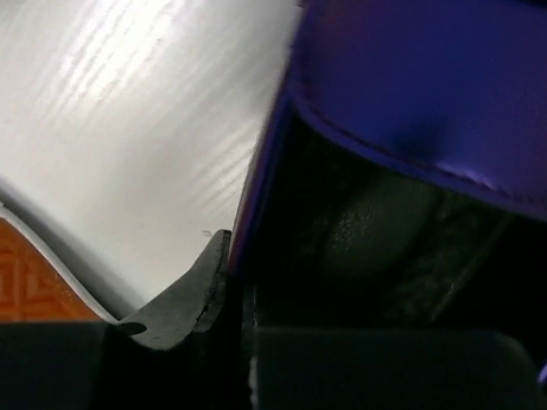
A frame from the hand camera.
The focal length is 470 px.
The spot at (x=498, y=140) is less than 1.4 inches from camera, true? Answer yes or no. No
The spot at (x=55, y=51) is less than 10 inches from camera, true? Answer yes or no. Yes
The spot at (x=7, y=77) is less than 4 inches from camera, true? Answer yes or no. No
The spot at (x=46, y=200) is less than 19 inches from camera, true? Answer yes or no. Yes
